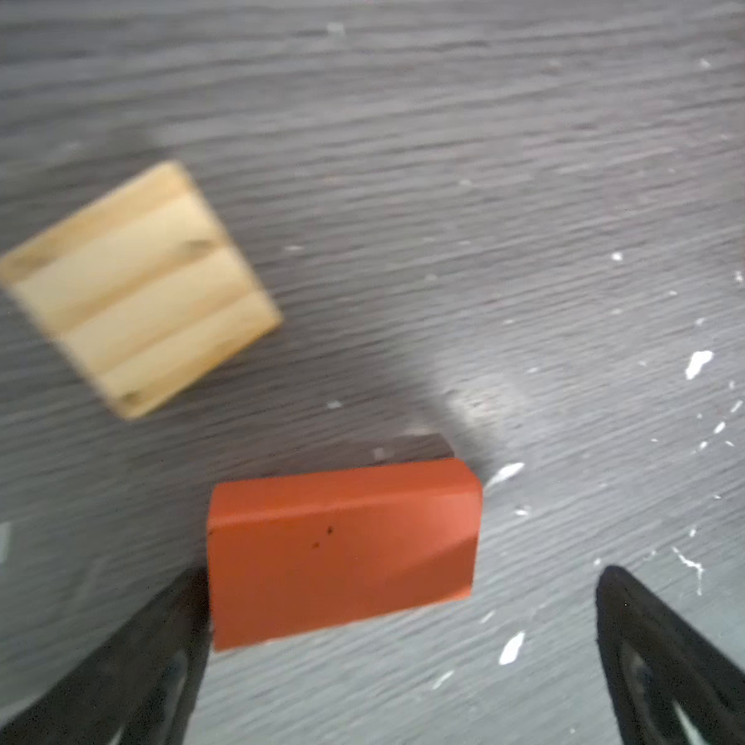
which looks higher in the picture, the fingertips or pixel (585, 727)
the fingertips

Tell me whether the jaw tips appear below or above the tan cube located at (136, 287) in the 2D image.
below

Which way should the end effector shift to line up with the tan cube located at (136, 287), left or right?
left

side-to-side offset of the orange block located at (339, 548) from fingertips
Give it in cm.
left 1.2 centimeters

